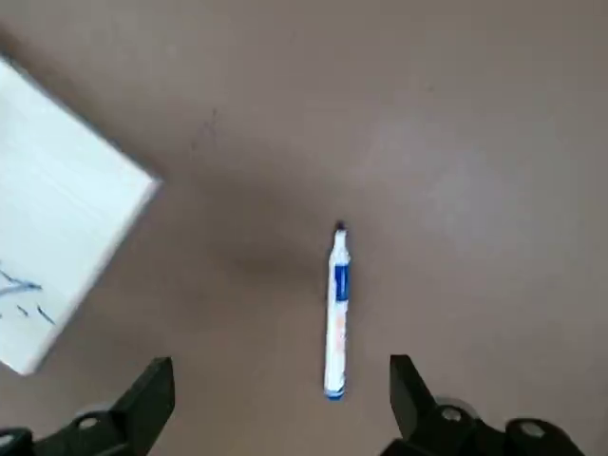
what's the real distance the marker at pixel (335, 313) to point (124, 332)
I need it in mm. Reply in plain English.
A string stretched from the marker at pixel (335, 313) to point (124, 332) would measure 176 mm.

What distance is the marker at pixel (335, 313) from the camera at in mm? Reply in plain English.
The camera is separated from the marker at pixel (335, 313) by 271 mm.

Report the depth value at point (306, 143). I need it in mm. Reply in plain English.
The depth of point (306, 143) is 267 mm.

I'm wondering how far point (49, 406) is from point (306, 143). I need it in mm. Reply in plain English.
The 3D distance between point (306, 143) and point (49, 406) comes to 316 mm.

Range to point (31, 249) in mm? Reply in plain English.
From the viewpoint of this photo, point (31, 249) is 290 mm away.

Checking: how far is point (110, 123) from my camera right now in mm? Reply in plain English.
From the lens, point (110, 123) is about 280 mm away.

What's the length of the vector from point (110, 123) to point (290, 120) in mm? Reply in plain English.
The distance separating point (110, 123) and point (290, 120) is roughly 139 mm.

